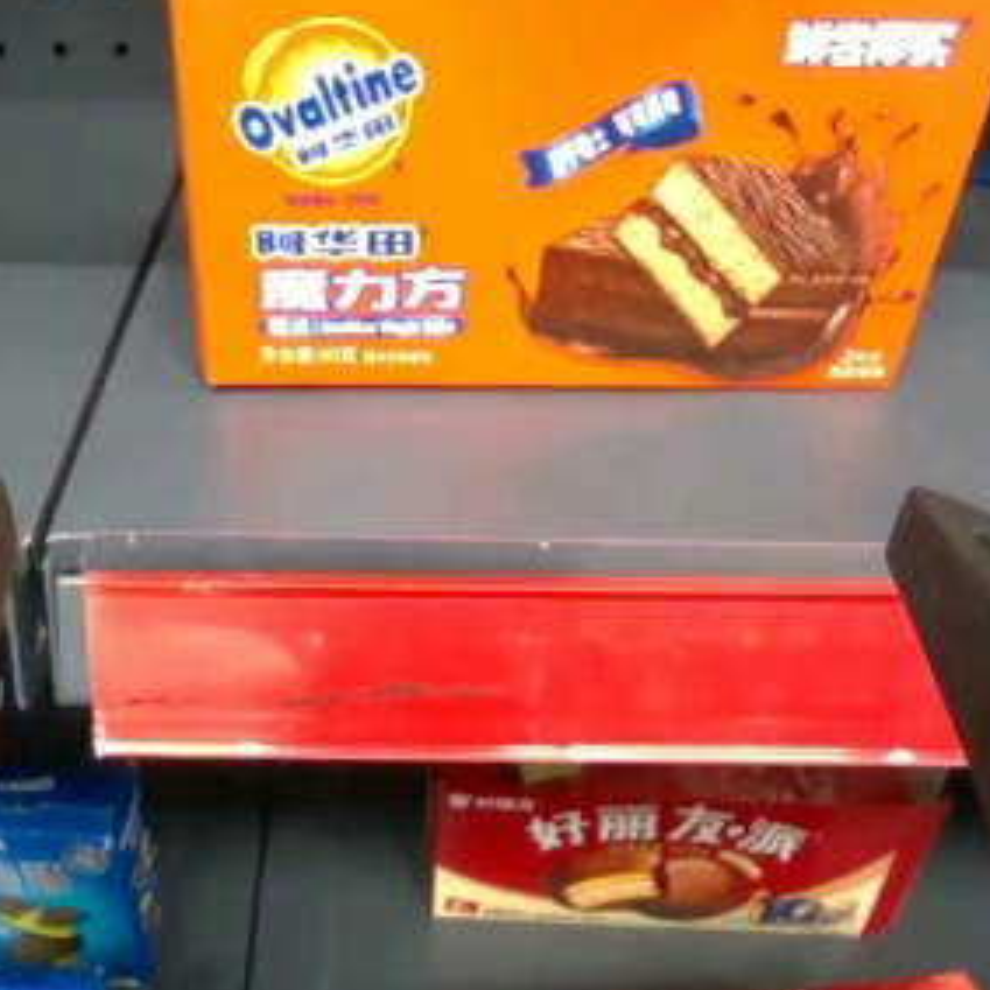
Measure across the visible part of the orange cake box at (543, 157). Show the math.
Physical span ≈ 17.1 cm
Edges: (187, 157), (970, 157)
Span in the image = 970 - 187 = 783 px
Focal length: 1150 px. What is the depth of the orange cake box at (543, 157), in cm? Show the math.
Depth = focal length * physical span / span in the image = 1150 * 17.1 / 783 = 25.1 cm
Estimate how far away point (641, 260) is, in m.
0.26
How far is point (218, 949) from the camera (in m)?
0.58
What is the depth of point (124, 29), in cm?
43.7
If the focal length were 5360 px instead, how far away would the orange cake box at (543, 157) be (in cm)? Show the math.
Depth = focal length * physical span / span in the image = 5360 * 17.1 / 783 = 117.1 cm
